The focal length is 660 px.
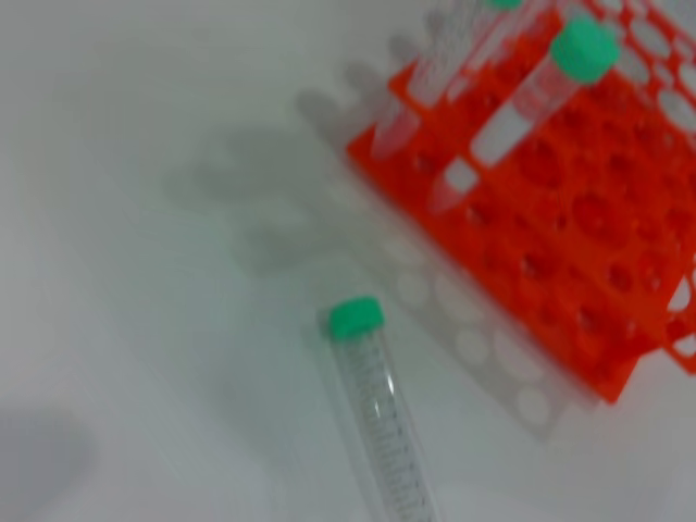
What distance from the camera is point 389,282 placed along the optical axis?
0.947 feet

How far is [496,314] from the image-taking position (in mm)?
304

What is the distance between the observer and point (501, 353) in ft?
0.969

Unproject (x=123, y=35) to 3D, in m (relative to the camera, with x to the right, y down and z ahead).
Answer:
(-0.094, -0.099, 0.290)

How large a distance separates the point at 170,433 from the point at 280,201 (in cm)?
10.7

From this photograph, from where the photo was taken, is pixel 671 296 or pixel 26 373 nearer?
pixel 26 373

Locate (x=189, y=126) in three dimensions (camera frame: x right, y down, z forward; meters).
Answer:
(-0.064, -0.059, 0.283)

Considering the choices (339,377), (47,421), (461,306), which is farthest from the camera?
(461,306)

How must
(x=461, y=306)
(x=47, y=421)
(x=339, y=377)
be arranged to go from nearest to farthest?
(x=47, y=421), (x=339, y=377), (x=461, y=306)

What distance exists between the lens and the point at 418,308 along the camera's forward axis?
288 millimetres

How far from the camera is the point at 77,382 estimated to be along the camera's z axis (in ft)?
0.725

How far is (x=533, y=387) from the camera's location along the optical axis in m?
0.294

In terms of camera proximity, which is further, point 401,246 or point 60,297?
point 401,246

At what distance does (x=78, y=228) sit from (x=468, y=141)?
153 millimetres

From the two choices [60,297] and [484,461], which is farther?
[484,461]

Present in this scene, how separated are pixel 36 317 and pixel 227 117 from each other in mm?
119

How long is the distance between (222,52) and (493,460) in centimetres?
21.6

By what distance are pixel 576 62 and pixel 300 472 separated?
0.550 ft

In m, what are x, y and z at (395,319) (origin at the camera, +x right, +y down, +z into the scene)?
(0.023, 0.023, 0.281)

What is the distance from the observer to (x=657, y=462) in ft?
0.993

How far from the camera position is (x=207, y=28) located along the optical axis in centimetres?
31.1

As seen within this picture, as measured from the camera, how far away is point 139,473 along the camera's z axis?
21.7cm

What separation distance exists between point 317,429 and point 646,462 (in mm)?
158
